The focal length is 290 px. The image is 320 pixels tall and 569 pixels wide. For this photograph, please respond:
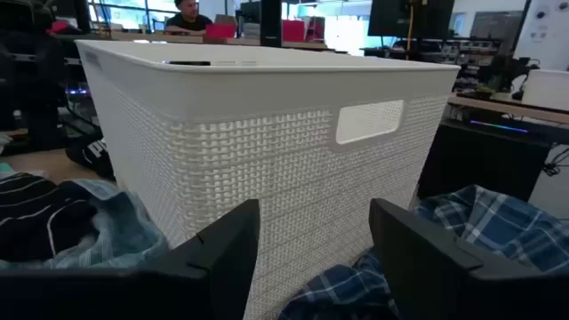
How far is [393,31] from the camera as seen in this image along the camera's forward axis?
2506 mm

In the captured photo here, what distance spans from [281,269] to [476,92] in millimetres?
2249

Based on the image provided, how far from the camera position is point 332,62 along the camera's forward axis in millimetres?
427

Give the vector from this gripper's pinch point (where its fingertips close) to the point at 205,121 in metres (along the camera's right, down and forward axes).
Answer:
(-0.050, -0.038, 0.031)

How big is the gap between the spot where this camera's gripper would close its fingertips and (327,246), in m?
0.156

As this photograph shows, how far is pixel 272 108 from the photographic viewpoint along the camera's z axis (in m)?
0.159

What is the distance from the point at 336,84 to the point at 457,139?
1928 mm

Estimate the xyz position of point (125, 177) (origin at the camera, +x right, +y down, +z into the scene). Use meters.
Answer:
(-0.176, 0.017, 0.313)

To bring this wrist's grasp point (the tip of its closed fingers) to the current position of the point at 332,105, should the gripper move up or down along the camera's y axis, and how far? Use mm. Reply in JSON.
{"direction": "up", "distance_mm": 55}

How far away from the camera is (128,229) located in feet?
0.894

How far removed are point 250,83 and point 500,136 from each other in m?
2.001

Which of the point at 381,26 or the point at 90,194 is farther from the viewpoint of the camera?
the point at 381,26

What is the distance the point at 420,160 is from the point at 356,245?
0.105 m

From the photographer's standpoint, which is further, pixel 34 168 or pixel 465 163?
pixel 465 163

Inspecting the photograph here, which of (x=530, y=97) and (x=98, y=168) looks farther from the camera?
(x=530, y=97)

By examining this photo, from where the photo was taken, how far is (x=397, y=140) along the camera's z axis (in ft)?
0.807

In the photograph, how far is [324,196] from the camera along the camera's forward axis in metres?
0.219

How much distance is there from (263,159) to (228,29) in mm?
2786

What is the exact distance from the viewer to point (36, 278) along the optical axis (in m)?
0.035

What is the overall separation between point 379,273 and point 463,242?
210mm

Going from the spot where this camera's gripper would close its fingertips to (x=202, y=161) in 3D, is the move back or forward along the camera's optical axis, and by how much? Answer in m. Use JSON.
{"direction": "forward", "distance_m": 0.042}

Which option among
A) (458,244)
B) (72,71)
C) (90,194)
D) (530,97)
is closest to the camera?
(458,244)

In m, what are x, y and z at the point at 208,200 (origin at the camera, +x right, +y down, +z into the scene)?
(-0.044, 0.022, 0.163)

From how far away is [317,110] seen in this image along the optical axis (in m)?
0.179

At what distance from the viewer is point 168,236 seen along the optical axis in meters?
0.221

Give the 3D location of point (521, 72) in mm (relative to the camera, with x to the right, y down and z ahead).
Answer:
(1597, -609, 1944)

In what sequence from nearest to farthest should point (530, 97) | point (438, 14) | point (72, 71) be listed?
point (72, 71)
point (530, 97)
point (438, 14)
